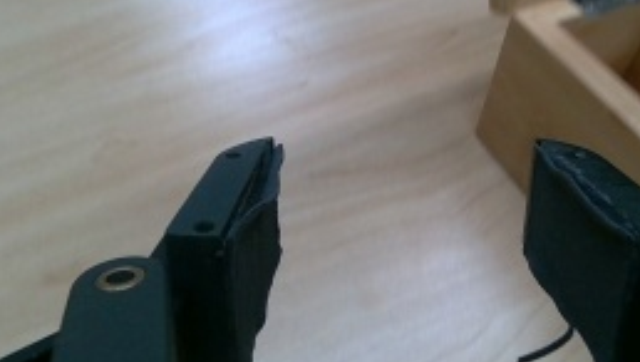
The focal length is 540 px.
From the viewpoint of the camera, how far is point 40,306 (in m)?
0.217

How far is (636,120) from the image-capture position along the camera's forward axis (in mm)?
170

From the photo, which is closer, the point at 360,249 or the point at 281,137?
the point at 360,249

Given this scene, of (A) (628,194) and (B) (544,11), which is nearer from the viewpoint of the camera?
(A) (628,194)

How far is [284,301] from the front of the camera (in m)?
0.216

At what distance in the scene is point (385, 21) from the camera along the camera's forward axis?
1.046 ft

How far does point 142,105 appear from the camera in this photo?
0.919 ft

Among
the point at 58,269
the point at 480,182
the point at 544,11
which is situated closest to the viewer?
the point at 544,11

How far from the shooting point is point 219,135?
0.267 meters

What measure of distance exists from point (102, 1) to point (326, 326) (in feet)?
0.815

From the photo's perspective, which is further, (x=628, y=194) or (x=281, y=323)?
(x=281, y=323)

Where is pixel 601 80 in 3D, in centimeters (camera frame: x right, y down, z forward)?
(9.9, -3.5, 18.1)

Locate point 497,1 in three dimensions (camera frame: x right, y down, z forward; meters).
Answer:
(0.072, -0.073, 0.209)

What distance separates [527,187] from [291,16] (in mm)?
173

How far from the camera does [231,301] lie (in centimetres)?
7.4

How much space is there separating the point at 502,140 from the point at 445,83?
0.190 feet

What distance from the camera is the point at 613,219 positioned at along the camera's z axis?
72 mm

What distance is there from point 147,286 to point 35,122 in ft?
0.792

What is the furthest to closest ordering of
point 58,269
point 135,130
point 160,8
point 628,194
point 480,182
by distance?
point 160,8
point 135,130
point 480,182
point 58,269
point 628,194

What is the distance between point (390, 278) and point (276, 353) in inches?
2.09

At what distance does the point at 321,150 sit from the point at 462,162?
0.223 ft

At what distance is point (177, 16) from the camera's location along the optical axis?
32.3cm

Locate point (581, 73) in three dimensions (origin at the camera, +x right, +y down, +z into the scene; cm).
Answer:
(9.3, -3.8, 18.3)
